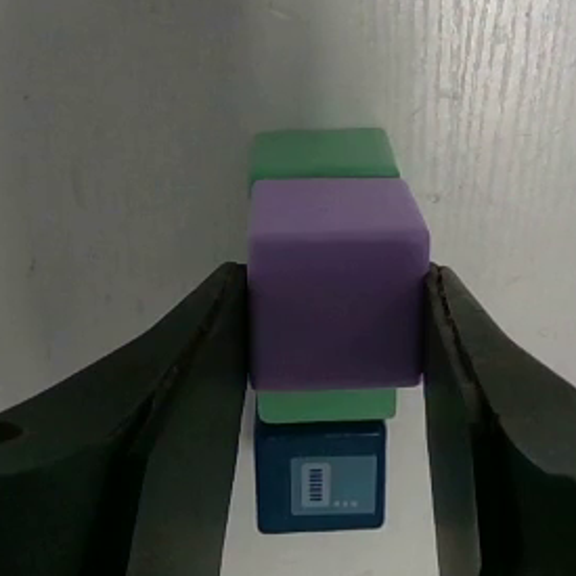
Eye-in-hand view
Is the blue block at pixel 319,472 skinnier than 50mm? Yes or no? Yes
the spot where the green block at pixel 296,409 is: what camera-relative move (left/right, up/down, forward/back) gets the blue block at pixel 319,472 there? (in mm) A rough figure will do. Left 5mm, then up 16mm, then back 6mm
